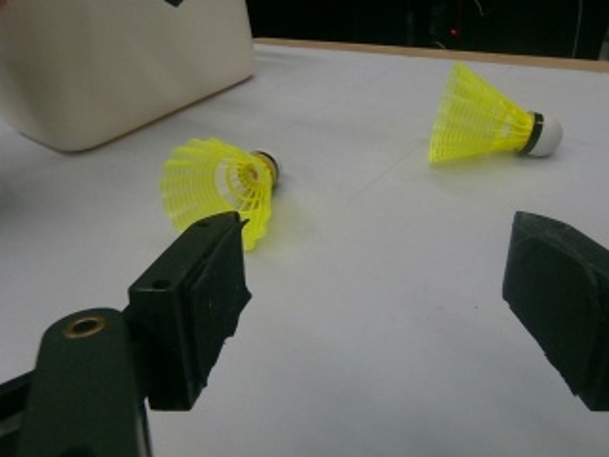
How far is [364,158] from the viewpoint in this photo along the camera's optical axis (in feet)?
0.967

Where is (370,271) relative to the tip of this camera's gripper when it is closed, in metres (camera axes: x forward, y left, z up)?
(0.092, -0.014, -0.015)

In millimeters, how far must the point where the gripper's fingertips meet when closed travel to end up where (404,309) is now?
78

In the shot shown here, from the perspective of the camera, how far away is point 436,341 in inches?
6.43

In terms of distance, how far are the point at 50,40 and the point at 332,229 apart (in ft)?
0.879

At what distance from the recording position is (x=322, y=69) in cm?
48.5

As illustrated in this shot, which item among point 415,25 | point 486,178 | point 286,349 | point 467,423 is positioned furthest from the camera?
point 415,25

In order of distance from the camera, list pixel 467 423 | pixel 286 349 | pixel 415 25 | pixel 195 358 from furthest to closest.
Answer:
pixel 415 25 → pixel 286 349 → pixel 467 423 → pixel 195 358

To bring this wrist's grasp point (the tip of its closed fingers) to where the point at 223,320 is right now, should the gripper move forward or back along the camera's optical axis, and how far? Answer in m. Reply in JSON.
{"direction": "back", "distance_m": 0.022}

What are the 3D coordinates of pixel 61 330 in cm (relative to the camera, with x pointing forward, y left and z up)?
(7.0, 3.9, -1.6)

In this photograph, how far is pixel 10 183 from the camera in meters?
0.353

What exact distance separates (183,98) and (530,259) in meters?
0.408

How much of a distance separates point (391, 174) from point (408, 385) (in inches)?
6.12

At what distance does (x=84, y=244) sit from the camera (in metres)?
0.266

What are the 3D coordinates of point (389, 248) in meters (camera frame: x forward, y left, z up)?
(0.214, -0.045, -0.010)

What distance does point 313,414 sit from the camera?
149mm

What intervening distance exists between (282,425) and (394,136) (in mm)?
234

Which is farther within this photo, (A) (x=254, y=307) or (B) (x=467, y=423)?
(A) (x=254, y=307)

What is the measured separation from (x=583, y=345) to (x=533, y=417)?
80 millimetres

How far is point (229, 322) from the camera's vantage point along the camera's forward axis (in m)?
0.092

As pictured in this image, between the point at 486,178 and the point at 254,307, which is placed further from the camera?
the point at 486,178

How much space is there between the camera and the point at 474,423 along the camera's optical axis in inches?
5.31

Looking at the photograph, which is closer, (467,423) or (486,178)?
(467,423)

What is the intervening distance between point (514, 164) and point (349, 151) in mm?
116

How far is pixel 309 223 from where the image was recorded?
0.244 metres

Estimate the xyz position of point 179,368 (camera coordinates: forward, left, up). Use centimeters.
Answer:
(7.3, 2.1, -2.4)

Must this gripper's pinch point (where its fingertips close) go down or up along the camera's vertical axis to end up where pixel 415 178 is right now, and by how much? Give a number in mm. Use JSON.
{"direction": "up", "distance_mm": 39}
